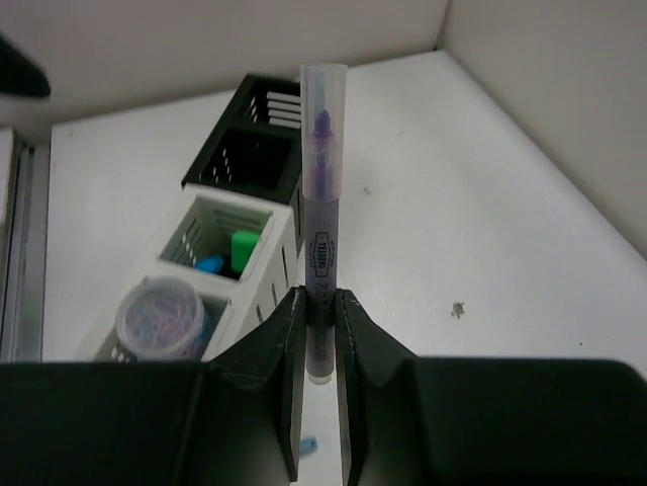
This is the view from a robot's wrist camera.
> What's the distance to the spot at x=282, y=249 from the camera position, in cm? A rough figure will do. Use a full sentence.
The spot at x=282, y=249 appears at a camera distance of 36 centimetres.
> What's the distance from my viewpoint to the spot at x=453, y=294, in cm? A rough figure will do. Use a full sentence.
From where the picture was taken, the spot at x=453, y=294 is about 46 centimetres away.
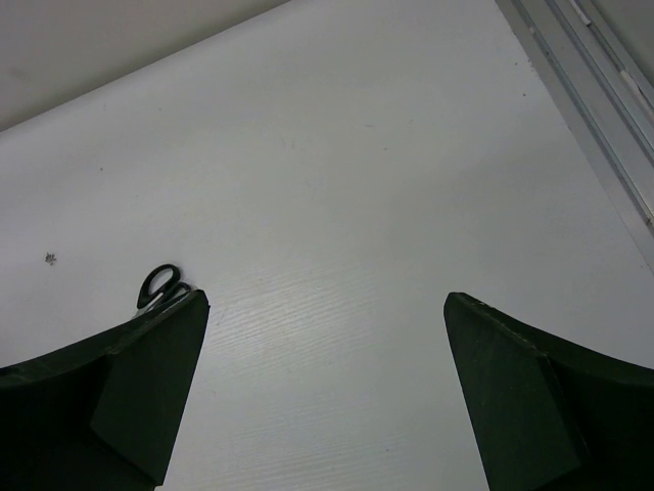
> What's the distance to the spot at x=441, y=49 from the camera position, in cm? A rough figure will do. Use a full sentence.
The spot at x=441, y=49 appears at a camera distance of 45 centimetres.
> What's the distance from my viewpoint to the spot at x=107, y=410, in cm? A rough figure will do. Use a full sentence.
From where the picture was taken, the spot at x=107, y=410 is about 8 centimetres away.
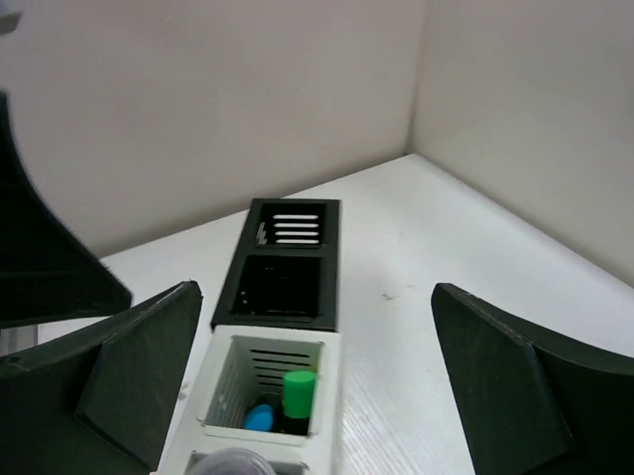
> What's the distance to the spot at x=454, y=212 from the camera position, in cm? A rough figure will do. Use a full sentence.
The spot at x=454, y=212 appears at a camera distance of 66 centimetres.
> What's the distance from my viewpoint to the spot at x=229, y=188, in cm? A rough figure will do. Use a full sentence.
From where the picture was taken, the spot at x=229, y=188 is about 67 centimetres away.
